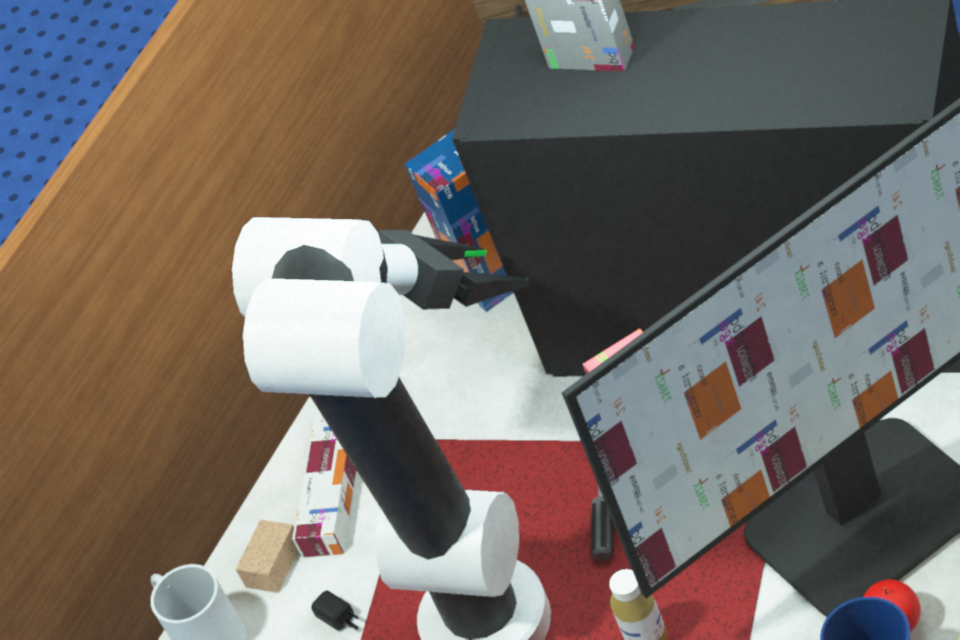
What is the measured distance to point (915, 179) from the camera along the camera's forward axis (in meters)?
2.658

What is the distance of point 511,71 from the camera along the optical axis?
2940mm

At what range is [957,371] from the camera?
9.891 feet

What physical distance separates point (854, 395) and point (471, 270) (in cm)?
58.7

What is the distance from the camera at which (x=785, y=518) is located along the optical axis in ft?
9.635

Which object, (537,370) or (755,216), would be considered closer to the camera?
(755,216)

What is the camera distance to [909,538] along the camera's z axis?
2.877 metres

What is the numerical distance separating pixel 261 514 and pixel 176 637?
219 millimetres

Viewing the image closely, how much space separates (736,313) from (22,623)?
908 millimetres

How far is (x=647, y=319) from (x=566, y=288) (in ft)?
0.314

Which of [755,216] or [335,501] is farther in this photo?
[335,501]

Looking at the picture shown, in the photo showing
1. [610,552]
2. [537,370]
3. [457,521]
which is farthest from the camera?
[537,370]

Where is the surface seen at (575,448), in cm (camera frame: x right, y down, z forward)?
(10.5, 14.2, 309.0)

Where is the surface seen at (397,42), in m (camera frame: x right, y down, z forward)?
(-0.102, -0.343, 3.469)

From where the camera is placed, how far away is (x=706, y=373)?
8.639ft

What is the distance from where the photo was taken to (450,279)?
284.1cm

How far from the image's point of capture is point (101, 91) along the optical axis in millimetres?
5043

